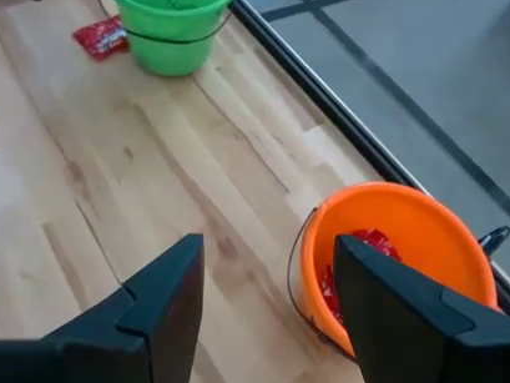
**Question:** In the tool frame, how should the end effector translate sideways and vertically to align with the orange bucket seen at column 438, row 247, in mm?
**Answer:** right: 177; down: 133

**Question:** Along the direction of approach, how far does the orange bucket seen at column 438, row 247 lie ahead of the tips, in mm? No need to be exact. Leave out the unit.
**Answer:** 247

